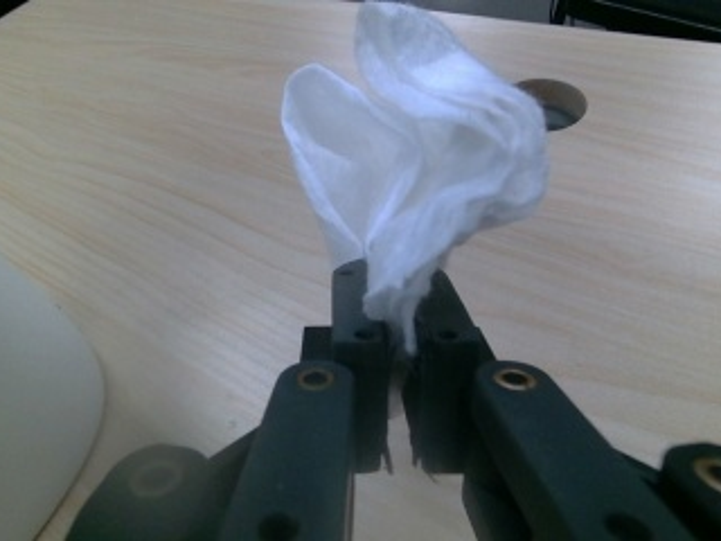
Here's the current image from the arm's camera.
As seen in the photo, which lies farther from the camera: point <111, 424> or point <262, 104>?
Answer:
Point <262, 104>.
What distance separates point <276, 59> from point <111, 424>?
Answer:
273 millimeters.
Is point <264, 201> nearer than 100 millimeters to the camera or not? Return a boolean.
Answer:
False
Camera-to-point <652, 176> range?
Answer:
243 millimeters.
